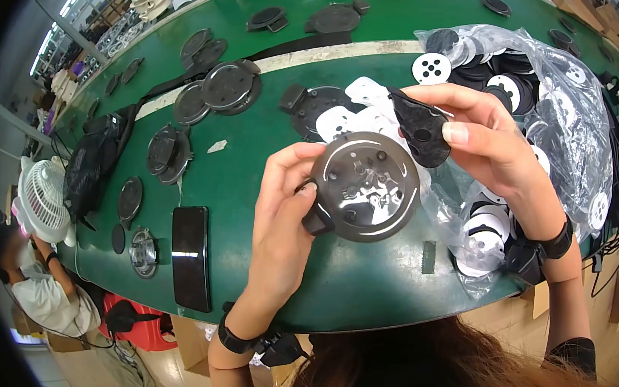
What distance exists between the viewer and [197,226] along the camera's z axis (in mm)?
308

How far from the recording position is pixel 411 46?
0.310m

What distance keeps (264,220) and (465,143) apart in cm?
14.2

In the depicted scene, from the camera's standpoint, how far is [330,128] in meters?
0.280

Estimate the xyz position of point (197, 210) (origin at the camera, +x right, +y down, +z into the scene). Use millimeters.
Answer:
(-164, 26, 312)

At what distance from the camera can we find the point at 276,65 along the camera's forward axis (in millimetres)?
352

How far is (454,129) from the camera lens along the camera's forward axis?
110 mm

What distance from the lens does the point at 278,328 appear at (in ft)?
0.790

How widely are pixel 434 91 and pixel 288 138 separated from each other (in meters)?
0.215

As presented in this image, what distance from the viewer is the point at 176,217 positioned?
32.0 centimetres

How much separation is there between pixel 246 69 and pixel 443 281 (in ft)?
1.402

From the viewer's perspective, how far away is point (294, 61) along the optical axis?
34.5cm

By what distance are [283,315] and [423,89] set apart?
11.58 inches

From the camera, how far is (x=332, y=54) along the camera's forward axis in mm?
334

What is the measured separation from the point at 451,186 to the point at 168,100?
0.528m

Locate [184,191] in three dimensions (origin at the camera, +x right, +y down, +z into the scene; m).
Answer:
(-0.204, -0.001, 0.339)

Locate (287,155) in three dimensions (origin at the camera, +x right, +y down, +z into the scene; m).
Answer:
(-0.017, -0.029, 0.176)
